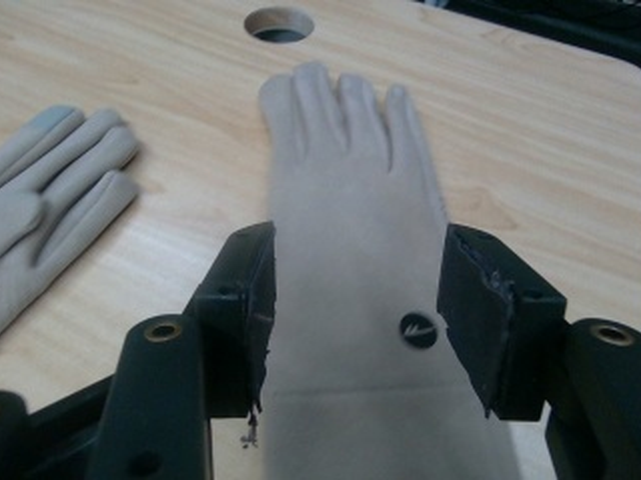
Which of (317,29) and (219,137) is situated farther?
(317,29)

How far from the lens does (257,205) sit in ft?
0.69

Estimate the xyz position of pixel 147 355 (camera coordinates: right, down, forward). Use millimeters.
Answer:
(-25, 17, 63)

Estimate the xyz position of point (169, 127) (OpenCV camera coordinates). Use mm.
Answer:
(-84, -63, 240)

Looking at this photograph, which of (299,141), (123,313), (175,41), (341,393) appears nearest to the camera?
(341,393)

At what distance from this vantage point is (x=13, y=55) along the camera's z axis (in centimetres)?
27.0

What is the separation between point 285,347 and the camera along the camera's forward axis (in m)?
0.16

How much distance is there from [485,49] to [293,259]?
0.23m

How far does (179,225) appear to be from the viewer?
20.2 cm

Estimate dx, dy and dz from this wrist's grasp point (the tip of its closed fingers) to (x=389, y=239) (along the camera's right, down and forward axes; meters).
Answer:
(0.022, -0.007, 0.072)

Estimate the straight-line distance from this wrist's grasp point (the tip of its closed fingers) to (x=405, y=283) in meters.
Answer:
0.07

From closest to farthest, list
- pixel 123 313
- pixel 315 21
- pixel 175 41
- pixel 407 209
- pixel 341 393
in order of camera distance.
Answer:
pixel 341 393 → pixel 123 313 → pixel 407 209 → pixel 175 41 → pixel 315 21

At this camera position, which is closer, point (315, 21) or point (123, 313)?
point (123, 313)

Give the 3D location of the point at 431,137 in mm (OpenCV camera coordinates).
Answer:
(63, -59, 248)

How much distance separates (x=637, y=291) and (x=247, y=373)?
0.20 m

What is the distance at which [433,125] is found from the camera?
0.834 ft

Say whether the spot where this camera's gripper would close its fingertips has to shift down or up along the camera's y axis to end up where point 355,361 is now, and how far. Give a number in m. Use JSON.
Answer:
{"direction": "down", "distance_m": 0.037}

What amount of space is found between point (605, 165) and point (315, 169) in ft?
0.55

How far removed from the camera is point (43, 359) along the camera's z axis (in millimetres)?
162

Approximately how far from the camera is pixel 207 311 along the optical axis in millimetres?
72

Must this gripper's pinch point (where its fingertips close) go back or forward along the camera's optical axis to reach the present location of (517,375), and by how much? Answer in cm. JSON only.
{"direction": "back", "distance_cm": 3.7}

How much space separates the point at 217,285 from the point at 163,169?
164 millimetres

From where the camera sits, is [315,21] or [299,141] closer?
[299,141]

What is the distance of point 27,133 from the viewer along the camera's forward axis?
0.21m

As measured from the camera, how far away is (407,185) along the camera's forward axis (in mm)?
202

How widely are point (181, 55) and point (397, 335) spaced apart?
0.751ft

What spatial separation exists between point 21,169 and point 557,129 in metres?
0.29
